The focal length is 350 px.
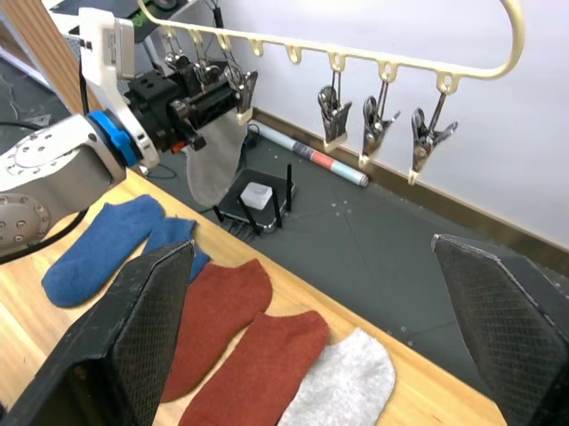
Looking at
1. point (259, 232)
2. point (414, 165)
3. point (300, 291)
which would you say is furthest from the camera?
point (259, 232)

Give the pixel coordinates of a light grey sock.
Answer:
(215, 169)

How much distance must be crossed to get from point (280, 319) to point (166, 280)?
1.011 feet

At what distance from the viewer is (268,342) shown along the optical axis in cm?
35.8

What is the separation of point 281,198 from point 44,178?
3.234 feet

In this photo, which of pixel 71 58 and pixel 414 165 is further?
pixel 71 58

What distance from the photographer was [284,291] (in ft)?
1.30

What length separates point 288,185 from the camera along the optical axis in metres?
1.13

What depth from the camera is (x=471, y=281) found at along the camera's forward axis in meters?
0.08

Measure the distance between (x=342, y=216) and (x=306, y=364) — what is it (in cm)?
89.2

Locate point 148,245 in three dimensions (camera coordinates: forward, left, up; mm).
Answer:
(444, 175, -47)

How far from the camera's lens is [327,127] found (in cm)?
24.8

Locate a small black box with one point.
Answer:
(235,203)

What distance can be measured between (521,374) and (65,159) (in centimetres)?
27.4

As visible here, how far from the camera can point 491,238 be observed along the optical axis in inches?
46.07

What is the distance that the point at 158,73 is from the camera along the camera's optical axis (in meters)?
0.28

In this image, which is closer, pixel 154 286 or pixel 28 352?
pixel 154 286

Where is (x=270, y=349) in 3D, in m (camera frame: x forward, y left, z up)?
(0.353, 0.015, -0.144)

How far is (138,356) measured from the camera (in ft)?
0.22
